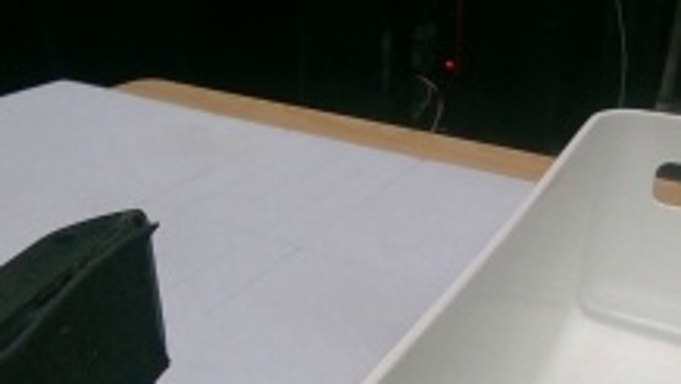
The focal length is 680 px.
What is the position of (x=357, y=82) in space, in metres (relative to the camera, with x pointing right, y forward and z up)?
(0.049, 1.743, 0.276)

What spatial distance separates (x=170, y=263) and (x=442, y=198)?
0.571 ft

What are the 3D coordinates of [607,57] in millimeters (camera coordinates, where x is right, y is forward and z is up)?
(731, 1788, 369)

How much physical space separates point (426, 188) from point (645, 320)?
0.185m

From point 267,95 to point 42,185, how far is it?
1234 mm

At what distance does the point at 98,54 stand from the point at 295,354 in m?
1.423

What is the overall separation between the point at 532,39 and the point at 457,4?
424 mm

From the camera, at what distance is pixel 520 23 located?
1825 millimetres

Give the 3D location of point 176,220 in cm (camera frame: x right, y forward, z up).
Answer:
(-9.6, 42.5, -1.7)

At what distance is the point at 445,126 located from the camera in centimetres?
216.8

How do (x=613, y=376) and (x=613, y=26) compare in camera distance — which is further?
(x=613, y=26)

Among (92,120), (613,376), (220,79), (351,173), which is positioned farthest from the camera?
(220,79)

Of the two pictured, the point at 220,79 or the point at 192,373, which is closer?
the point at 192,373

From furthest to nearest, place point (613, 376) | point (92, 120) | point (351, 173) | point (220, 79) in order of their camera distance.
point (220, 79), point (92, 120), point (351, 173), point (613, 376)

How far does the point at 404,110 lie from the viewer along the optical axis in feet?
6.869

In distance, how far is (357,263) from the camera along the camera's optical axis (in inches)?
14.63

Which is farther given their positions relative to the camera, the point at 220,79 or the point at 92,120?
the point at 220,79

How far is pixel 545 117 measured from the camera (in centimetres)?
180.4

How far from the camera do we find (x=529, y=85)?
1842mm

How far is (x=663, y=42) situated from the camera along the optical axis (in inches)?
64.40

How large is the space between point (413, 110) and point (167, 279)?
180.3 cm

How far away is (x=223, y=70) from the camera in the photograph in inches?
67.88

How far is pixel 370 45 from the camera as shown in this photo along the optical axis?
1730 millimetres
